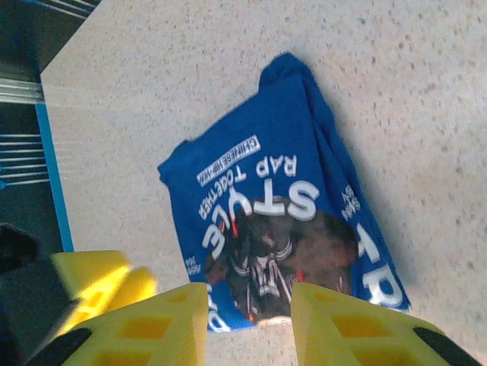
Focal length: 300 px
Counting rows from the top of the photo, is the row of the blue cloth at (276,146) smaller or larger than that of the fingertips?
smaller
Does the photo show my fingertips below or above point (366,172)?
below
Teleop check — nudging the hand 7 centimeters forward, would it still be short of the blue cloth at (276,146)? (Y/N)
Y
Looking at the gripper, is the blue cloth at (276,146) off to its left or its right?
right
